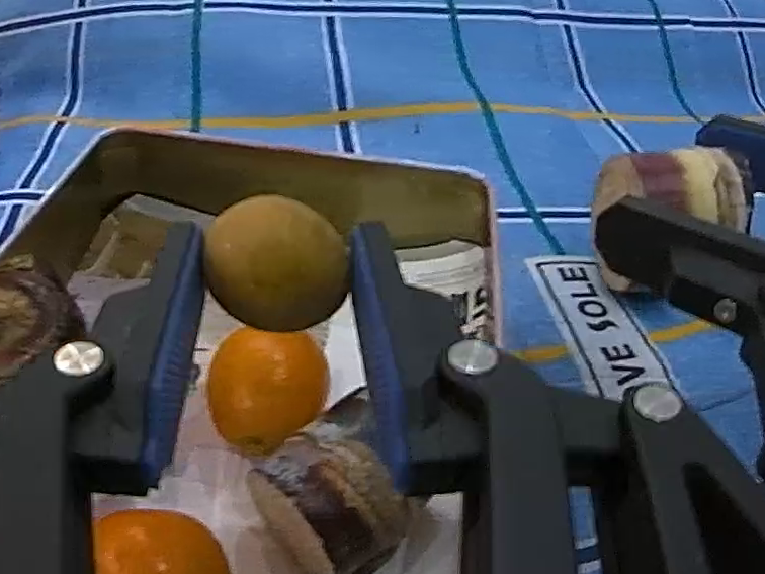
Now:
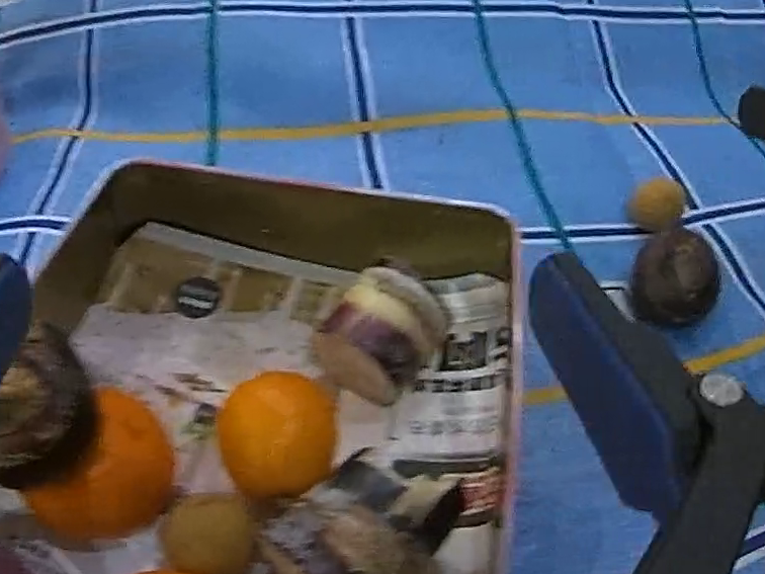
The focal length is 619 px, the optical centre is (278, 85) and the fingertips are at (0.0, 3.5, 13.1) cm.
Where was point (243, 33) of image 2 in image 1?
[226, 29]
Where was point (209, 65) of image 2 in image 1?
[193, 57]
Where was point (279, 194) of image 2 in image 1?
[263, 162]
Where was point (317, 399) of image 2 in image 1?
[306, 348]
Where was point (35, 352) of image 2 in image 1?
[26, 278]
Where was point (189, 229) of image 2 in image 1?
[173, 201]
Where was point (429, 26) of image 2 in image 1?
[405, 26]
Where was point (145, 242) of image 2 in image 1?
[130, 213]
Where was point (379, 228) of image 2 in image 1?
[360, 195]
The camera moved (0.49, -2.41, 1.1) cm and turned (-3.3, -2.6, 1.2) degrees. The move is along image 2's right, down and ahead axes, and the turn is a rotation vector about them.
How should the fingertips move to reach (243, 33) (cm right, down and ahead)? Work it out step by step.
Match in image 1: (226, 29)
Lens distortion: small
With the camera's turn undone = (226, 29) rotated by (3.3, 2.6, -1.2) degrees = (252, -6)
Shift in y = -6 - 33 = -39 px
Pixels from centre = -6 - 85 = -91 px
Depth = (focal length * move down - pixels from centre * move ahead) / shift = (619 * (-2.41) - (-91) * 1.1) / (-39) = (-1491.79 - (-100.1)) / (-39) = -1391.69 / (-39) = 35.7 cm
Right of the camera = (x - centre x) * depth / focal length = (243 - 278) * 35.7 / 619 = -2.0 cm
Down from the camera = (y - centre y) * depth / focal length = (33 - 85) * 35.7 / 619 = -3.0 cm
Offset = (right, down, depth) - fingertips = (-2.0, -3.0, 35.7) - (0.0, 3.5, 13.1) = (-2.0, -6.5, 22.6) cm
Between the fingers? no
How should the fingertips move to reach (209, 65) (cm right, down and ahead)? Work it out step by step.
Match in image 1: (193, 57)
Lens distortion: small
With the camera's turn undone = (193, 57) rotated by (3.3, 2.6, -1.2) degrees = (220, 23)
Shift in y = 23 - 65 = -42 px
Pixels from centre = 23 - 85 = -62 px
Depth = (focal length * move down - pixels from centre * move ahead) / shift = (619 * (-2.41) - (-62) * 1.1) / (-42) = (-1491.79 - (-68.2)) / (-42) = -1423.59 / (-42) = 33.9 cm
Right of the camera = (x - centre x) * depth / focal length = (209 - 278) * 33.9 / 619 = -3.8 cm
Down from the camera = (y - centre y) * depth / focal length = (65 - 85) * 33.9 / 619 = -1.1 cm
Offset = (right, down, depth) - fingertips = (-3.8, -1.1, 33.9) - (0.0, 3.5, 13.1) = (-3.8, -4.6, 20.8) cm
Between the fingers? no
